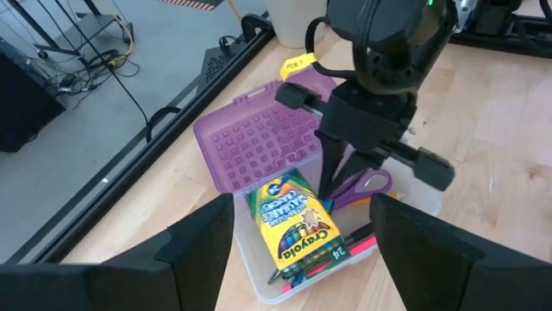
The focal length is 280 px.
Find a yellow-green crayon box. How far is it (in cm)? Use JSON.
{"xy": [297, 227], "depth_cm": 29.3}
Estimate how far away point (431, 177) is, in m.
0.231
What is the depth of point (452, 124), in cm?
38.2
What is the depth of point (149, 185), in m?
0.416
